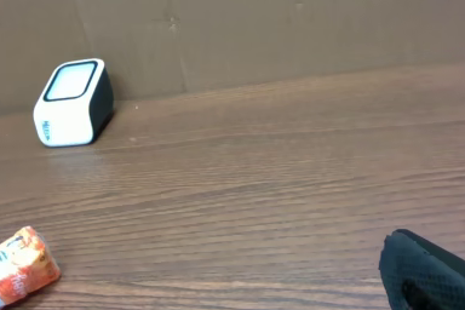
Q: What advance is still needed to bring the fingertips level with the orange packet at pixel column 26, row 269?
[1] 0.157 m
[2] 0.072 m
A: [1]
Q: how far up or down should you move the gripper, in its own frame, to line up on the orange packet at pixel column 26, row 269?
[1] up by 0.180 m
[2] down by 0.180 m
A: [2]
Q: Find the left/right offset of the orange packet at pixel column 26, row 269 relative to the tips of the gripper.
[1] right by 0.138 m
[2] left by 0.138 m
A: [2]
